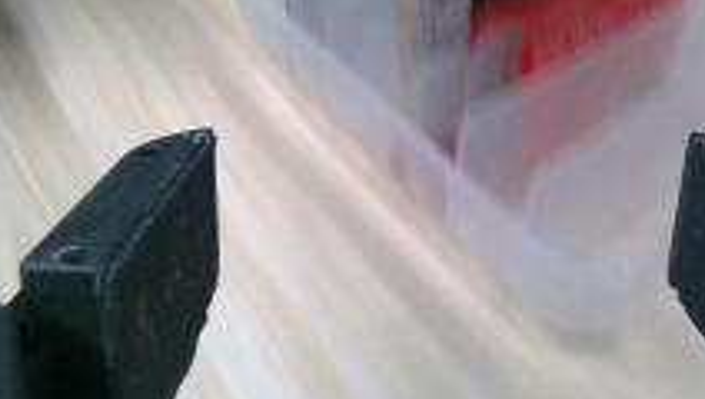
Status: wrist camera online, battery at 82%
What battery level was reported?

82%

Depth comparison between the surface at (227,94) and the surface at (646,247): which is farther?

the surface at (227,94)

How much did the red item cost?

Can't tell from the photo

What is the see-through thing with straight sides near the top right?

A clear plastic bin

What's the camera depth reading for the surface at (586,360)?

approximately 0.226 metres

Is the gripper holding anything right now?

No, nothing between its fingers

